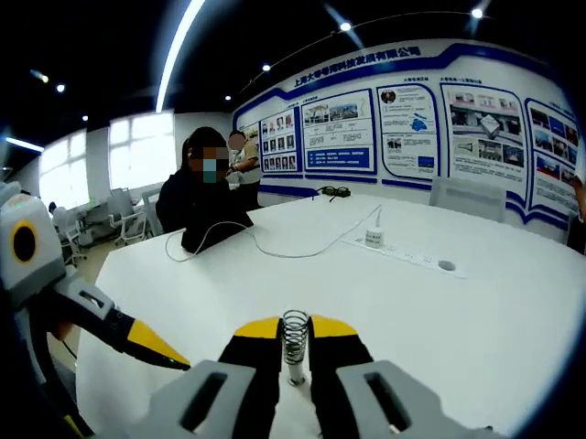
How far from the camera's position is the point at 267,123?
3.19 metres

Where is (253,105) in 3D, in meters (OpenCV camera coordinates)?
(-0.901, -2.520, 3.383)

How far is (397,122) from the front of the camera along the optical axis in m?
1.64

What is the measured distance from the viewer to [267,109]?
10.152ft

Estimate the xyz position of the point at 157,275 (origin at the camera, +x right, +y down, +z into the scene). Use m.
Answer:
(-0.280, 0.100, 0.307)

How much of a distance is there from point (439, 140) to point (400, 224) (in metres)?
1.62

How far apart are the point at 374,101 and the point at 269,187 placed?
250.9cm

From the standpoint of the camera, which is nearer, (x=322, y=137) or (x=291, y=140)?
(x=322, y=137)

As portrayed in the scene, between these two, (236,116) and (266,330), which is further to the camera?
(236,116)

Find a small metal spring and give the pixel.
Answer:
(294, 334)

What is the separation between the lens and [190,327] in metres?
0.19

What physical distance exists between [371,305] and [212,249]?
1.196 ft

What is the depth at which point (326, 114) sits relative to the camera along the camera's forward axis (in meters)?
2.27

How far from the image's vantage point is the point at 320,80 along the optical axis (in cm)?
213.1

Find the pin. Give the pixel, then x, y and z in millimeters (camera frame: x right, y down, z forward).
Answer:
(294,371), at (-2, 117, 122)

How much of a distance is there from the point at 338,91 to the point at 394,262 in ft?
8.25

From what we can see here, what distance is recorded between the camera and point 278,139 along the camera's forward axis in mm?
3110

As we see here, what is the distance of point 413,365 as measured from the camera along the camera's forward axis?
0.415 feet

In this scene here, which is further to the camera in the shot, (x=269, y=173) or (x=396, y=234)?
(x=269, y=173)
